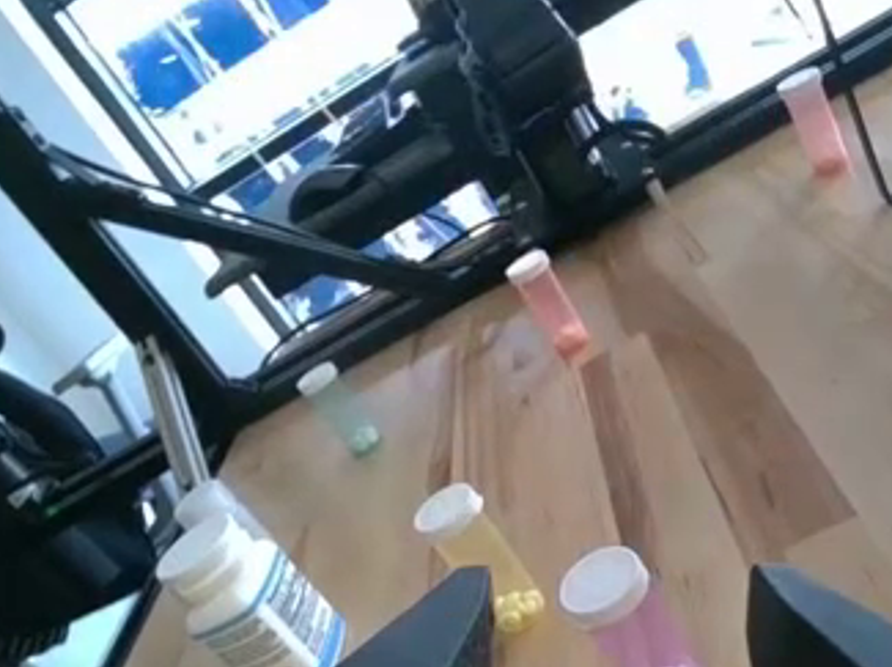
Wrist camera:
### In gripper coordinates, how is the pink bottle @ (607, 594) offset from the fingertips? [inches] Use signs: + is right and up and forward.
[0.2, -2.8, 5.0]

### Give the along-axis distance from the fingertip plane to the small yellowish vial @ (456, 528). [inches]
8.2

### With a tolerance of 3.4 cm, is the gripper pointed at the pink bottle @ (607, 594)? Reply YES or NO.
NO

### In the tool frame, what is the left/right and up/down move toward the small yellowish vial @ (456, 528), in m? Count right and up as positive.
[-0.046, -0.089]

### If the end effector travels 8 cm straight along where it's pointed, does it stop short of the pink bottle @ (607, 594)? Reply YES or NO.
YES

